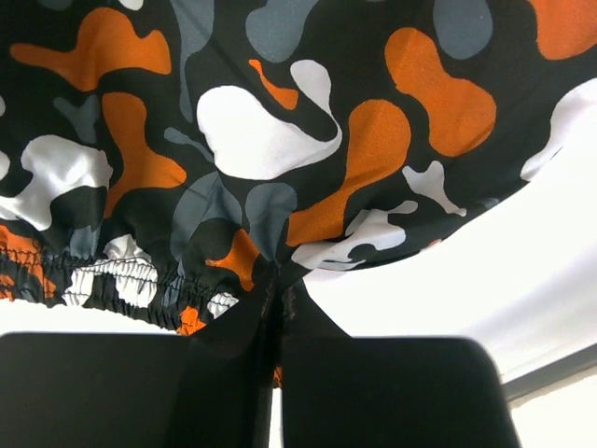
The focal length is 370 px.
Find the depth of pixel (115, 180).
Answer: 14.5 centimetres
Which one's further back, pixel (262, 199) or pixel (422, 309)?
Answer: Pixel (422, 309)
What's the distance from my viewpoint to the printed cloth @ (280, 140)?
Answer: 13.6 centimetres
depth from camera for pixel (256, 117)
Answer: 13.3 centimetres
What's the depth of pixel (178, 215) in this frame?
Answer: 15.0 centimetres
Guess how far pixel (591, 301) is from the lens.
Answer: 19.1 centimetres
